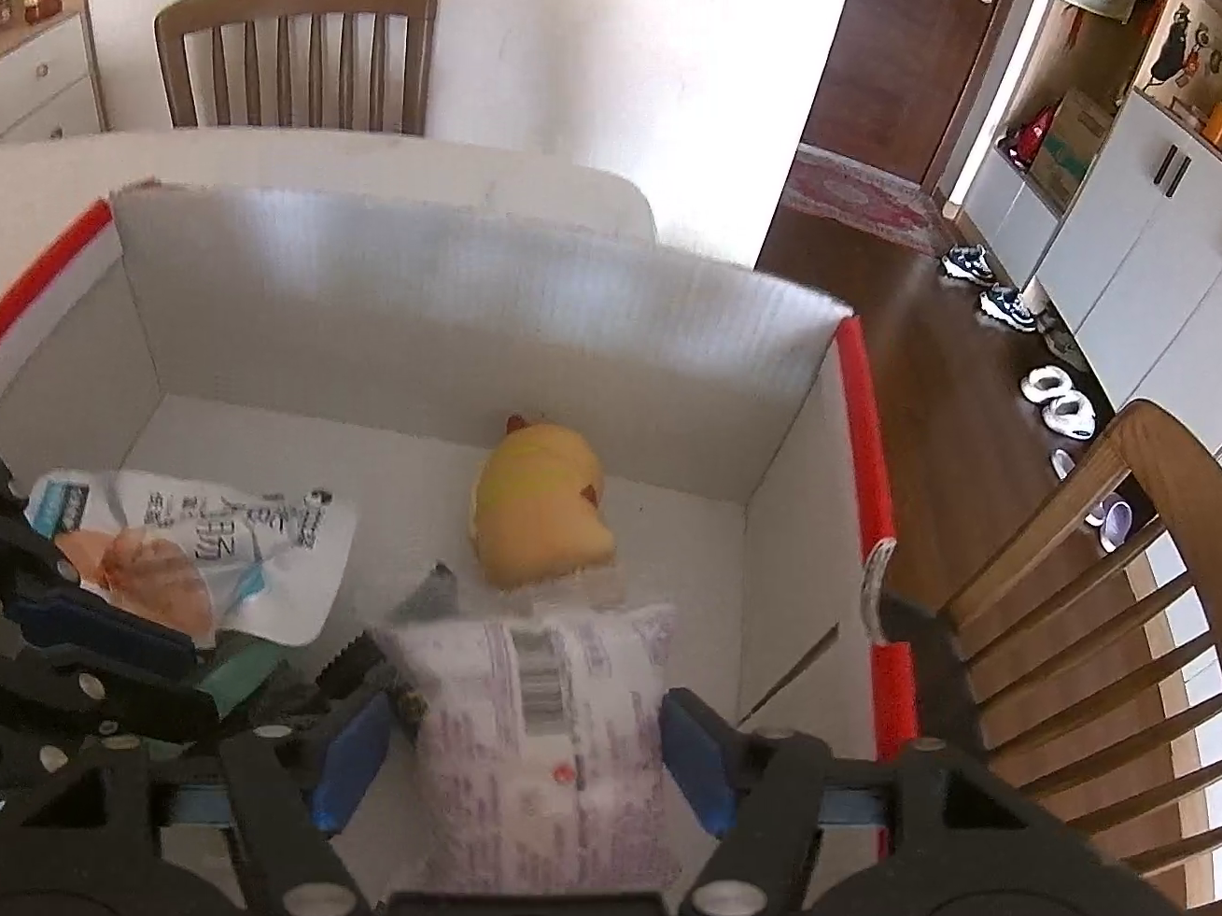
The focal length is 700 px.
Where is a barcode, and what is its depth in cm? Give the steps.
Pixel: (540, 674)
Edge pixels: (532, 630), (548, 734)
Size in the image = √((548 − 532)² + (734 − 630)²) = 105 px
True size ≈ 2.1 cm
Distance from the camera = focal length × true size ÷ size in the image = 700 × 2.1 ÷ 105 = 14.0 cm
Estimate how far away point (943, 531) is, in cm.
129.0
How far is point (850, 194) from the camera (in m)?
2.114
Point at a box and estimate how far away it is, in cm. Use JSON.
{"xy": [358, 345], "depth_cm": 25.3}
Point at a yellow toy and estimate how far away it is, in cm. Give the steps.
Pixel: (534, 514)
Edge pixels: (473, 509), (601, 487)
Size in the image = √((601 − 473)² + (509 − 487)²) = 130 px
True size ≈ 4.4 cm
Distance from the camera = focal length × true size ÷ size in the image = 700 × 4.4 ÷ 130 = 23.7 cm
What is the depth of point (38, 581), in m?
0.138
